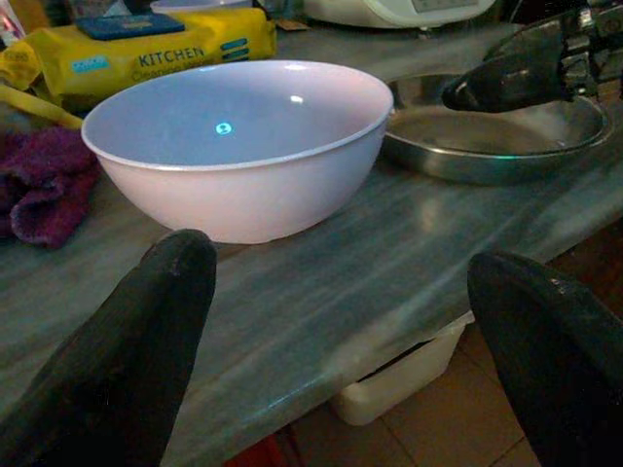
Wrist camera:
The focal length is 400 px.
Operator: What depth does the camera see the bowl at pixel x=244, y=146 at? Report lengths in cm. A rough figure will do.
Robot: About 24 cm
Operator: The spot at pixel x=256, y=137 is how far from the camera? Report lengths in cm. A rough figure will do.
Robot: About 24 cm
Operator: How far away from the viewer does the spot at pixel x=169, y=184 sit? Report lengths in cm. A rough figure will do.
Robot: About 14 cm
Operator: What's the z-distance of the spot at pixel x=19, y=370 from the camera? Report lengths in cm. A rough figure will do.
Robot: About 15 cm
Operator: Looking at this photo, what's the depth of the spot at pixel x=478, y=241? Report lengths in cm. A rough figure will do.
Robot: About 20 cm
